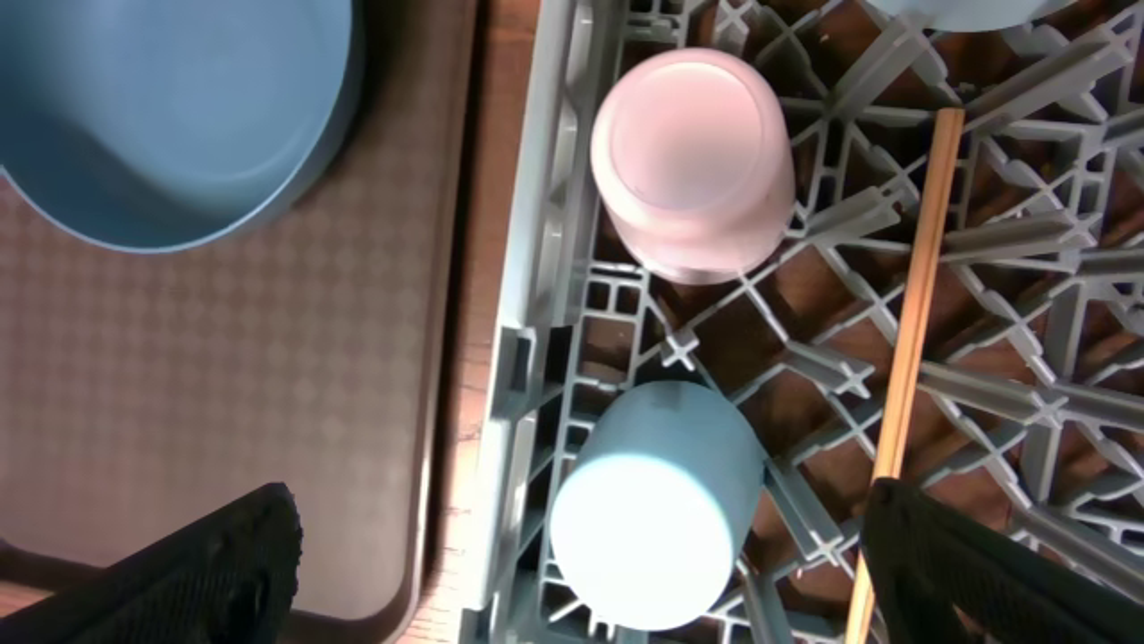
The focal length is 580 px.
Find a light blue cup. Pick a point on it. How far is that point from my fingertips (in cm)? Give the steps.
Where the fingertips would meet: at (565, 532), depth ≈ 9.5 cm
Light blue cup: at (653, 510), depth ≈ 17.8 cm
Forward = object depth - fingertip depth = 17.8 - 9.5 = 8.3 cm
Right of the fingertips ≈ 2.7 cm
Down from the fingertips ≈ 2.4 cm
Total distance = √(forward² + right² + down²) = √(8.3² + 2.7² + 2.4²) = 9.1 cm
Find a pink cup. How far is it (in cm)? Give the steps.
Pixel: (694, 152)
Edge pixels: (600, 189), (789, 144)
Size in the image = √((789 - 600)² + (189 - 144)²) = 194 px
Physical size ≈ 5.7 cm
Distance = focal length · physical size / size in the image = 580 · 5.7 / 194 = 17.0 cm
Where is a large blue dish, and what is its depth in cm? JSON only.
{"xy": [161, 108], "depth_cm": 31.1}
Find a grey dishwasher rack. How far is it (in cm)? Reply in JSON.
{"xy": [535, 269], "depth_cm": 18.9}
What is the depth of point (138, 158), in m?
0.311
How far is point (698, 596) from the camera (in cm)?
17.5
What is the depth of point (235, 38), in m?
0.303
